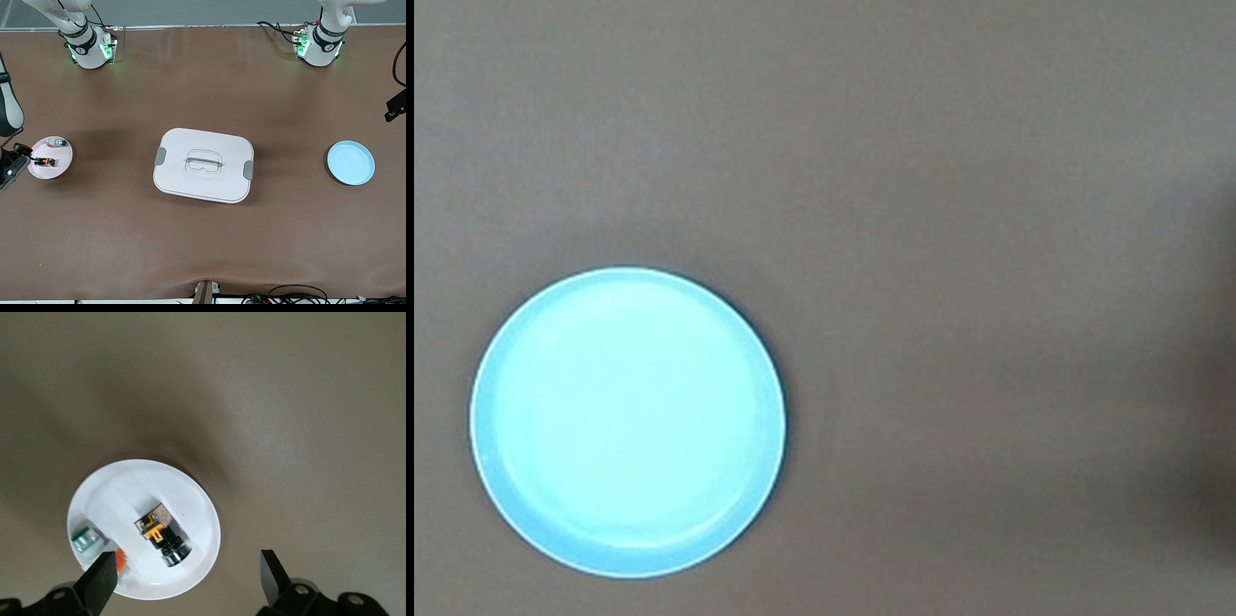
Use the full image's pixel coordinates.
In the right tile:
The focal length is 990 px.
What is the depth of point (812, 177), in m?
0.59
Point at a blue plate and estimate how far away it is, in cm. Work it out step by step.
Location: (629, 423)
Endpoints: (471, 423), (786, 423)
Size in the image = 786 - 471 = 315 px
Real size ≈ 18.7 cm
Distance from the camera = focal length * real size / size in the image = 990 * 18.7 / 315 = 58.8 cm
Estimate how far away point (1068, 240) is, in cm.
59.7
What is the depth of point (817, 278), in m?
0.60
